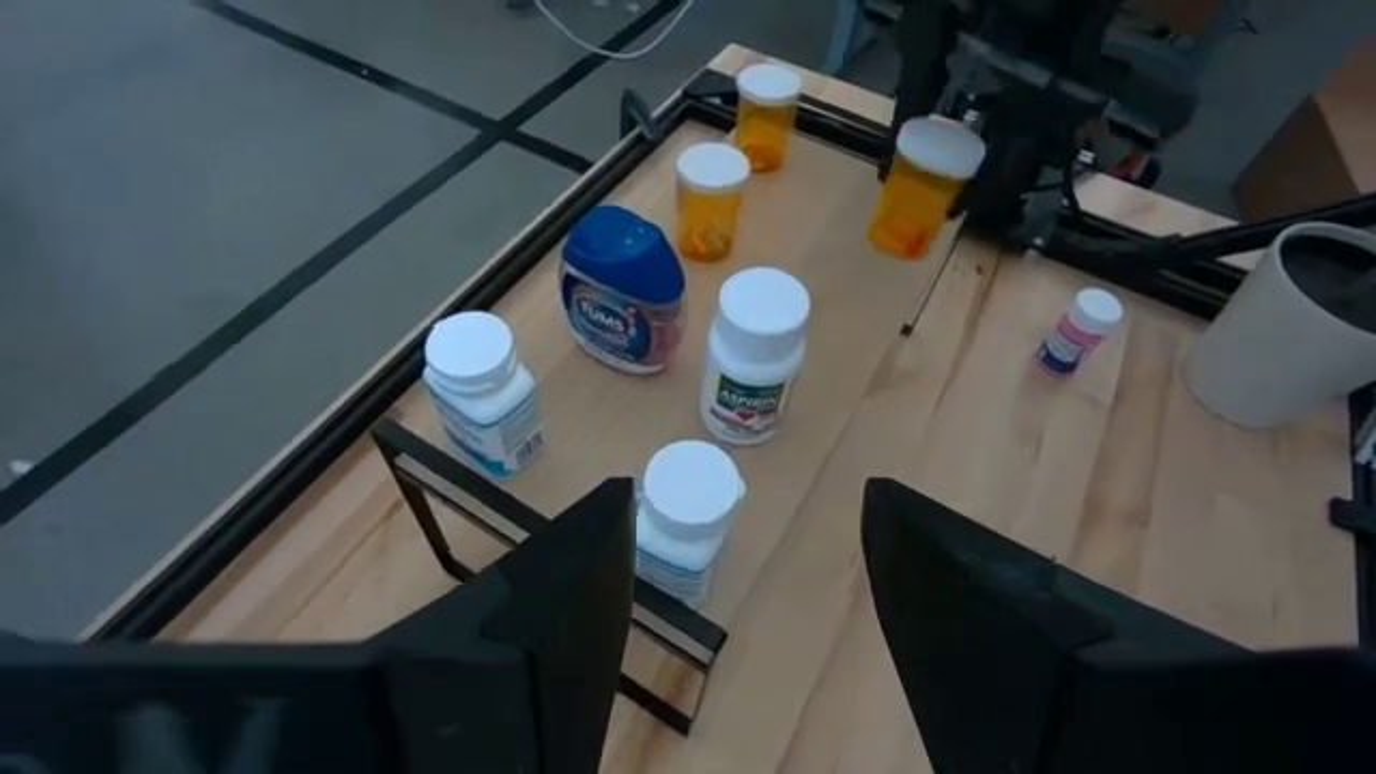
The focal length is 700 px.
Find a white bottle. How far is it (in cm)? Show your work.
Pixel: (757, 340)
Opposite edges: (709, 350), (802, 362)
Apparent size = sqrt((802 - 709)^2 + (362 - 350)^2) = 94 px
True size: about 4.7 cm
Distance = focal length * true size / apparent size = 700 * 4.7 / 94 = 35.0 cm
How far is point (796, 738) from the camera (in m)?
0.44
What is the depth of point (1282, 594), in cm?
52.1
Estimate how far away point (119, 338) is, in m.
1.58
